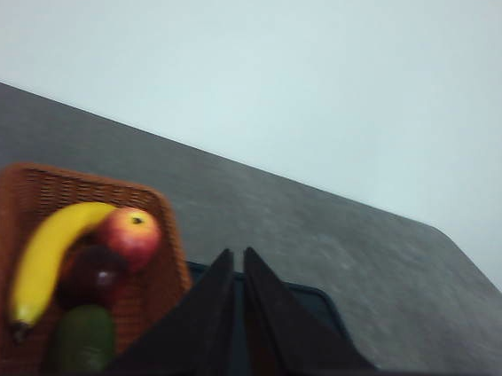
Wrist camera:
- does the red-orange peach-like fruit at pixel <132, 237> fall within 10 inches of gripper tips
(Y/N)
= N
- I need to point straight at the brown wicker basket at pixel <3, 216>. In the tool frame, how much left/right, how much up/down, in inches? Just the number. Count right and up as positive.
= [-9.0, -4.5]
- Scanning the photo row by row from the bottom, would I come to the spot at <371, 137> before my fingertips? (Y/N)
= N
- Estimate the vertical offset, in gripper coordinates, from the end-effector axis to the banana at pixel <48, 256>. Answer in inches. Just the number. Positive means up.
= -5.9
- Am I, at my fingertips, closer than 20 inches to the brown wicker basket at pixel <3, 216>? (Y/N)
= Y
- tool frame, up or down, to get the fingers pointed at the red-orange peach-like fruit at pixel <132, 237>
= down
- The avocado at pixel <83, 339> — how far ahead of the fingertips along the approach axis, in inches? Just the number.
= 5.8
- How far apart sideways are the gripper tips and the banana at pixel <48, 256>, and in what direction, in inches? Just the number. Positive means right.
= -7.3
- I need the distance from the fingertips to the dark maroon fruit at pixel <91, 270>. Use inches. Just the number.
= 12.0
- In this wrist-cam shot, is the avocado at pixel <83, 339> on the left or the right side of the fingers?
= left
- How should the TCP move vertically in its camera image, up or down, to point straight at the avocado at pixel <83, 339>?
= down
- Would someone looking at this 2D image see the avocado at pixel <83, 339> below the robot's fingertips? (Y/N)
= Y
